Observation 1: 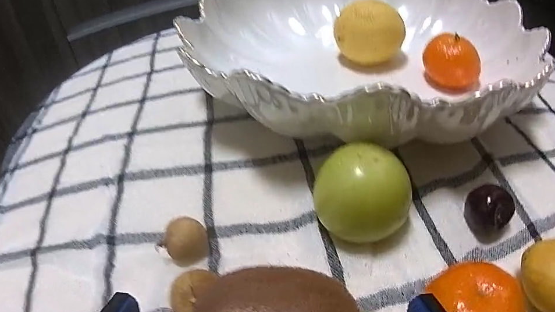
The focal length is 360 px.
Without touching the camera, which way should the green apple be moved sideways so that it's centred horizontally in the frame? left
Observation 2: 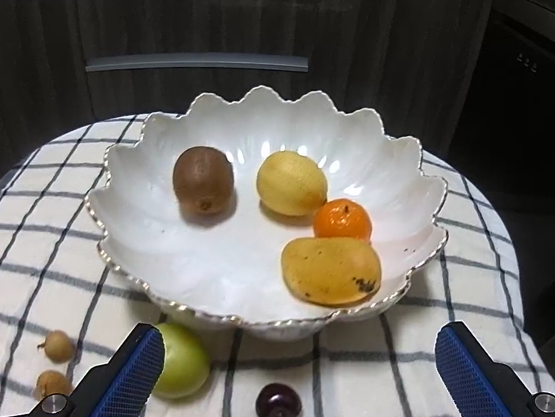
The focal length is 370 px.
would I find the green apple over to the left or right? left
